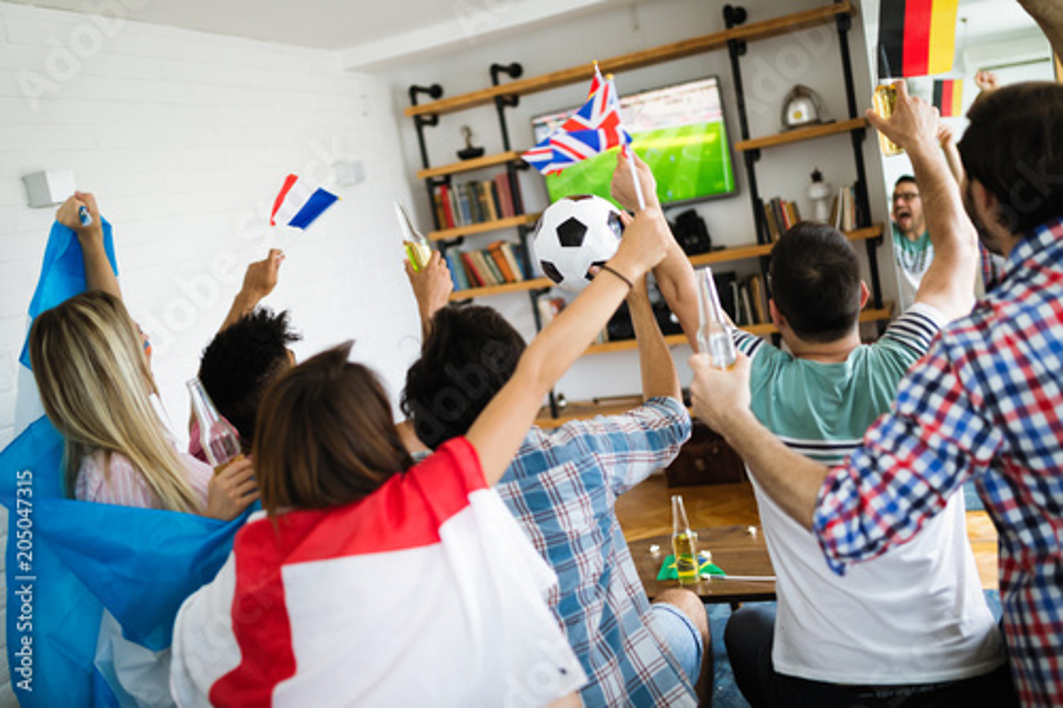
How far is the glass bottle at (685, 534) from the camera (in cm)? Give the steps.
Opposite edges: (676, 494), (688, 584)
Actual size: about 24.0 cm
Size in the image = sqrt((688 - 676)^2 + (584 - 494)^2) = 91 px
Focal length: about 900 px
Distance = focal length * actual size / size in the image = 900 * 24.0 / 91 = 237.4 cm
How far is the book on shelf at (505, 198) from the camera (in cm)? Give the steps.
Opposite edges: (500, 173), (508, 217)
Actual size: about 27.6 cm
Size in the image = sqrt((508 - 500)^2 + (217 - 173)^2) = 45 px
Distance = focal length * actual size / size in the image = 900 * 27.6 / 45 = 552.0 cm
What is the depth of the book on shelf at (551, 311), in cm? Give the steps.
Opposite edges: (542, 295), (542, 328)
Actual size: about 20.0 cm
Size in the image = 328 - 295 = 33 px
Distance = focal length * actual size / size in the image = 900 * 20.0 / 33 = 545.5 cm
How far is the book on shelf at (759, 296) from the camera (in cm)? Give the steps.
Opposite edges: (755, 274), (761, 324)
Actual size: about 27.6 cm
Size in the image = sqrt((761 - 755)^2 + (324 - 274)^2) = 50 px
Distance = focal length * actual size / size in the image = 900 * 27.6 / 50 = 496.8 cm
